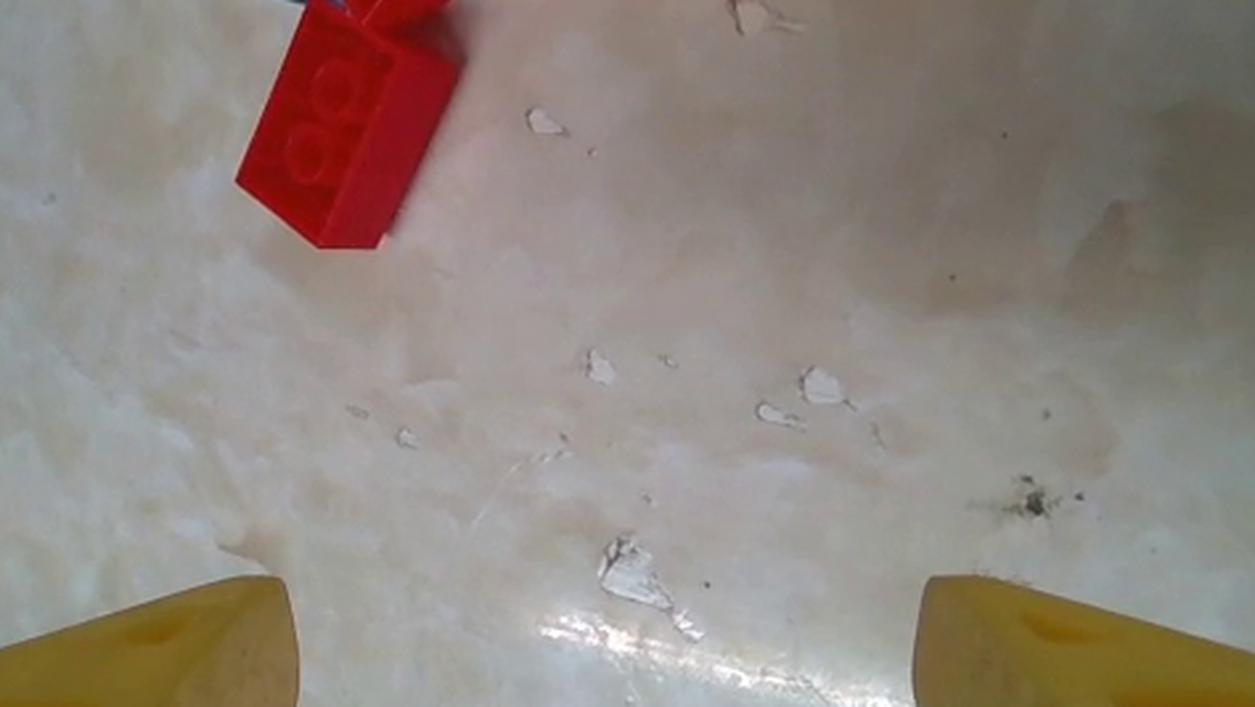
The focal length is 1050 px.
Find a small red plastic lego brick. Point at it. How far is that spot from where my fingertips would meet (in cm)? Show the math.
Where the fingertips would meet: at (605, 627), depth ≈ 9.3 cm
Small red plastic lego brick: at (353, 109), depth ≈ 22.7 cm
Ahead = object depth - fingertip depth = 22.7 - 9.3 = 13.4 cm
Right of the fingertips ≈ -5.4 cm
Down from the fingertips ≈ -6.2 cm
Total distance = √(ahead² + right² + down²) = √(13.4² + (-5.4)² + (-6.2)²) = 15.7 cm
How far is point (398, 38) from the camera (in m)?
0.23
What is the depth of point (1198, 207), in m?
0.17
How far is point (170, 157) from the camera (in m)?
0.29
